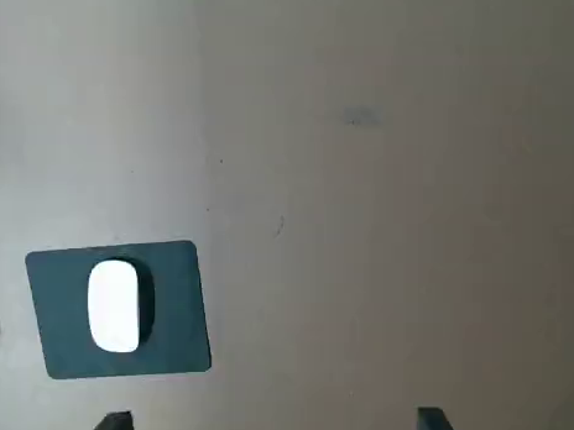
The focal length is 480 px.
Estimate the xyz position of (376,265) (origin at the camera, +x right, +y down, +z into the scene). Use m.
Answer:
(0.104, 0.058, 0.546)

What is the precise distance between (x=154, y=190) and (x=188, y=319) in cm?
15.7

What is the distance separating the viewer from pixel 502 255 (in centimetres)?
53.4

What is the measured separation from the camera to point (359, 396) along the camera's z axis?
22.36 inches

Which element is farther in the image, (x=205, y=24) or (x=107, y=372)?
(x=107, y=372)

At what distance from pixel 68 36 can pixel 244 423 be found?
0.49 metres

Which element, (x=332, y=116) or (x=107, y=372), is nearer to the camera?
(x=332, y=116)

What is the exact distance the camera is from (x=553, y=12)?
1.640 feet

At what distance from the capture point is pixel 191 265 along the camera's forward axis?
0.56m

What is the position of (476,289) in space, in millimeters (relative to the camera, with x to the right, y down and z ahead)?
(220, 87, 541)

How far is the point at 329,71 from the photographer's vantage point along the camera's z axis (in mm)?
525

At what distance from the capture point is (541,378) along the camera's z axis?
0.55 meters

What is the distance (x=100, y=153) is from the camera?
556 mm

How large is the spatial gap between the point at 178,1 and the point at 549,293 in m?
0.53

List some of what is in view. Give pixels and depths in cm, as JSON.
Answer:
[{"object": "mouse", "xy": [115, 304], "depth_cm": 55.6}]

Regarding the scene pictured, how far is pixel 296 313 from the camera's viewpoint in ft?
1.84

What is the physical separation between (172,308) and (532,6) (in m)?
0.52
